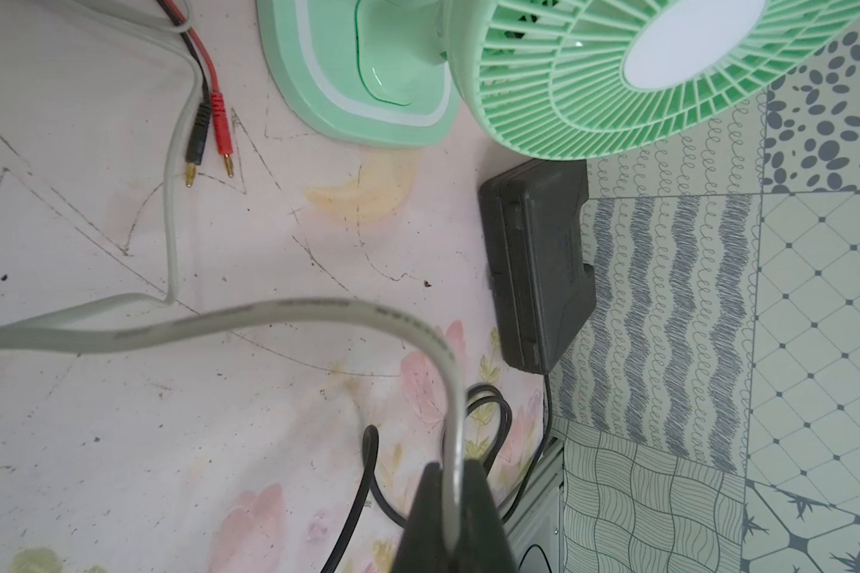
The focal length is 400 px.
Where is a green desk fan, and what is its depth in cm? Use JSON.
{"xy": [600, 22], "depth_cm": 16.6}
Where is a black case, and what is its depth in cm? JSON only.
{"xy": [532, 199], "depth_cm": 43.7}
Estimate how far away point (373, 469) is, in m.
0.343
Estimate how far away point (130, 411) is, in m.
0.221
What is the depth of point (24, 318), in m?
0.187
